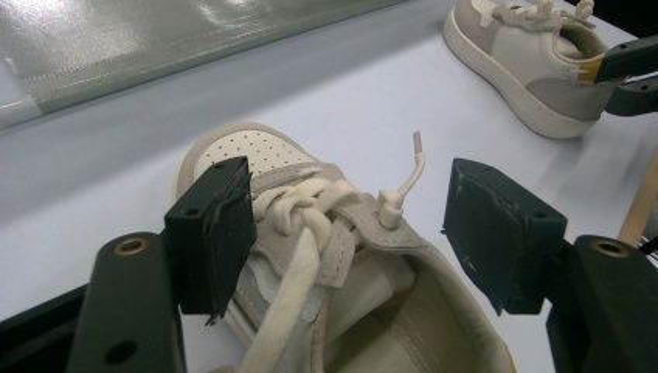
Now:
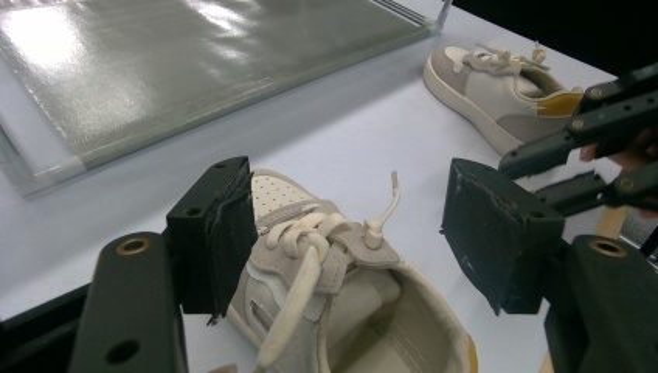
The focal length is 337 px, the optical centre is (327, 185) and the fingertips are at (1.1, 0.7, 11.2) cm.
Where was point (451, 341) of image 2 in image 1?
[482, 348]
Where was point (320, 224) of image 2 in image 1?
[321, 193]
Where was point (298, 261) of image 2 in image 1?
[291, 241]
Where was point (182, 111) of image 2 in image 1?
[164, 51]
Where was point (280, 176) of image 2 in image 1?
[274, 132]
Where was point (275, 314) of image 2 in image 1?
[263, 311]
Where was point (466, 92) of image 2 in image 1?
[493, 51]
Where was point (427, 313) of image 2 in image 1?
[447, 307]
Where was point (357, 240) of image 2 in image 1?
[369, 216]
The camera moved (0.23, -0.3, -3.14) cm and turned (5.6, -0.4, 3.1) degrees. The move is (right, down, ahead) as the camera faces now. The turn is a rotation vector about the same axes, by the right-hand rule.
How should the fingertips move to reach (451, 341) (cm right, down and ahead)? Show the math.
In image 1: (482, 348)
Lens distortion: small
Corrected for the turn = (482, 348) rotated by (-5.6, 0.4, -3.1) degrees = (503, 382)
Disparity in x = 503 − 451 = 52 px
Pixels from centre = 503 − 327 = 176 px
Depth = (focal length × move right − pixels from centre × move ahead) / disparity = (337 × 0.23 − 176 × (-3.14)) / 52 = (77.51 − (-552.64)) / 52 = 630.15 / 52 = 12.1 cm
Right of the camera = (x − centre x) × depth / focal length = (451 − 327) × 12.1 / 337 = 4.5 cm
Down from the camera = (y − centre y) × depth / focal length = (341 − 185) × 12.1 / 337 = 5.6 cm
Offset = (right, down, depth) − fingertips = (4.5, 5.6, 12.1) − (1.1, 0.7, 11.2) = (3.4, 4.9, 0.9) cm
Between the fingers? no
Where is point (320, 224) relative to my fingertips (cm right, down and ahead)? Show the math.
In image 1: (321, 193)
Lens distortion: small
Corrected for the turn = (321, 193) rotated by (-5.6, 0.4, -3.1) degrees = (325, 226)
Disparity in x = 325 − 320 = 5 px, too small to triangulate
Depth ≈ 13.9 cm
Right of the camera = (x − centre x) × depth / focal length = (320 − 327) × 13.9 / 337 = -0.3 cm
Down from the camera = (y − centre y) × depth / focal length = (224 − 185) × 13.9 / 337 = 1.6 cm
Offset = (right, down, depth) − fingertips = (-0.3, 1.6, 13.9) − (1.1, 0.7, 11.2) = (-1.4, 0.9, 2.7) cm
Between the fingers? no
